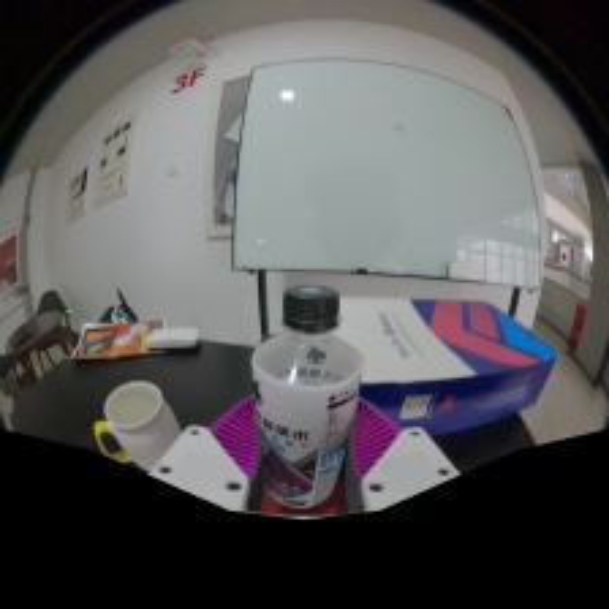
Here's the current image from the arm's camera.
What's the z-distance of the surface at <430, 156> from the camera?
about 0.590 m
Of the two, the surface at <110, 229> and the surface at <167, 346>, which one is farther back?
the surface at <110, 229>
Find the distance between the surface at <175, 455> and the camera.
about 0.072 m
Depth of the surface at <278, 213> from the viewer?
about 0.707 m
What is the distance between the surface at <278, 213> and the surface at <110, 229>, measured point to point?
about 1.542 m
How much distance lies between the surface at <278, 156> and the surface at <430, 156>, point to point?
about 0.510 m
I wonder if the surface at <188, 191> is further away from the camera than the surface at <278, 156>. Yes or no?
yes
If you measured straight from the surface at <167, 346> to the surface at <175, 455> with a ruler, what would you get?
about 0.459 m
